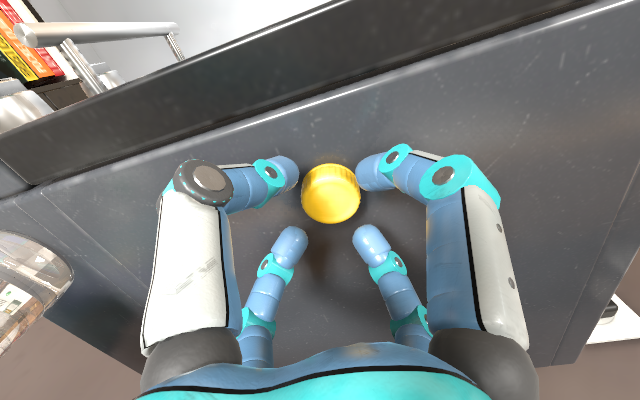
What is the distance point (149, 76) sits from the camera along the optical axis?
0.111m

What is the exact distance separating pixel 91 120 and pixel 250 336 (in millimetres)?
126

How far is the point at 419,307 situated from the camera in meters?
0.109

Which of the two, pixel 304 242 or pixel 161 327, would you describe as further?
pixel 304 242

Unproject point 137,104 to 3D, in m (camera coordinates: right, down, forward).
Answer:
(-0.085, -0.044, 0.118)

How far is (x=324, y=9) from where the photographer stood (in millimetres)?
97

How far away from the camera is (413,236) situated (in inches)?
6.30

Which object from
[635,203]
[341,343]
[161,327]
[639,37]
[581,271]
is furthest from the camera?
[341,343]

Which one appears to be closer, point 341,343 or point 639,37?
point 639,37

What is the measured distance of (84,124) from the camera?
0.124 metres

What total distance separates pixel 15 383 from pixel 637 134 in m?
1.013

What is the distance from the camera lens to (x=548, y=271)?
177mm

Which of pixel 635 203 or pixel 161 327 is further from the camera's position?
pixel 635 203

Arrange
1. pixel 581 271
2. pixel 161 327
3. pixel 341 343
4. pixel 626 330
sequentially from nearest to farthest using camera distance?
pixel 161 327, pixel 581 271, pixel 341 343, pixel 626 330

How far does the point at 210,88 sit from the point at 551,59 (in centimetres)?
14.3

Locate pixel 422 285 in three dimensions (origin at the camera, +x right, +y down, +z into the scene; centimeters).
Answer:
(7.6, 6.3, 18.8)

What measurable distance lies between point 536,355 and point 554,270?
13.4 cm

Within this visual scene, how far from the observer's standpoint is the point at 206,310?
4.5 centimetres

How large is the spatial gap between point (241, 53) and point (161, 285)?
0.316 feet

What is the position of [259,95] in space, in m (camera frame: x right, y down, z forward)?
(-0.027, -0.047, 0.115)

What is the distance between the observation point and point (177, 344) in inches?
1.64

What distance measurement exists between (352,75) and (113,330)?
0.294m

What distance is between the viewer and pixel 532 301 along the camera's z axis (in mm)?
197
